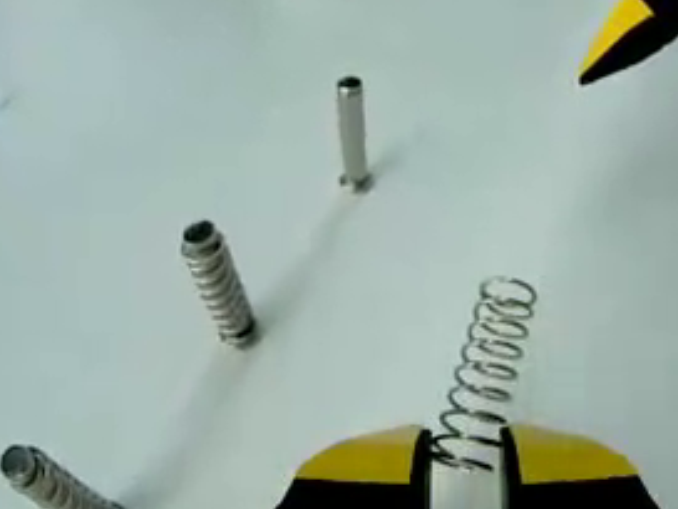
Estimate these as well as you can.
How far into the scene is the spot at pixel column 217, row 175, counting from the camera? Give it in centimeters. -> 28.1
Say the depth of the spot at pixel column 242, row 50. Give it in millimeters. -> 384
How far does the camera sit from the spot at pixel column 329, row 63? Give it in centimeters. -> 35.7
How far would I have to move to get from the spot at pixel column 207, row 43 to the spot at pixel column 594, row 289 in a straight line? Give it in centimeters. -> 35.0
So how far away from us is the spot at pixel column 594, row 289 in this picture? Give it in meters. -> 0.206
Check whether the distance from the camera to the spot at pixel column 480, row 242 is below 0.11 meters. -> No
